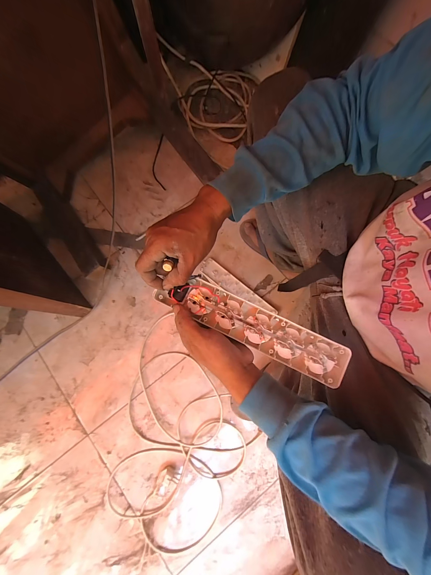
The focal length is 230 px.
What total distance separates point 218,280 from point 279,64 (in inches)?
32.46

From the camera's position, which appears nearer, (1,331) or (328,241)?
(328,241)

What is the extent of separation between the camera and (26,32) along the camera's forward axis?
539 mm

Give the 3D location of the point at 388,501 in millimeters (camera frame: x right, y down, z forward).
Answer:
(153, 190, 202)

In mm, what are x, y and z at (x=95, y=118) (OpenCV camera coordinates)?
(-391, -551, 743)

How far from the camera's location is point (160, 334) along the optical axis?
0.681 metres

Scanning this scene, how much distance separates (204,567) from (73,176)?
3.970ft

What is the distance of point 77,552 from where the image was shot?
57.2 cm

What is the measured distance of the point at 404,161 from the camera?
270 mm

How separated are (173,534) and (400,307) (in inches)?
29.83

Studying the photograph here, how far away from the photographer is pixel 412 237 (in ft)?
0.885

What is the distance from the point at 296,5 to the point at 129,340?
1.153 meters

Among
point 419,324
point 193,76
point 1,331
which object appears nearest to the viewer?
point 419,324

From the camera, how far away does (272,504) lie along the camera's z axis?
594 millimetres

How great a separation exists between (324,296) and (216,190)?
24.8 centimetres

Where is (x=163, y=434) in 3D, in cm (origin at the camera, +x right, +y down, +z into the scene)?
(-14.3, 40.3, 62.4)

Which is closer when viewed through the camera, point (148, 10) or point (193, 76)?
point (148, 10)

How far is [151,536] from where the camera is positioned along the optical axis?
0.581 metres

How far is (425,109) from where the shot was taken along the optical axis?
0.222m

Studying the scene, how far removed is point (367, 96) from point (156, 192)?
654 mm

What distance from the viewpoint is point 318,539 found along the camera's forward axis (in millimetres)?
245

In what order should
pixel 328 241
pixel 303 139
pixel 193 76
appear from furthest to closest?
pixel 193 76, pixel 328 241, pixel 303 139
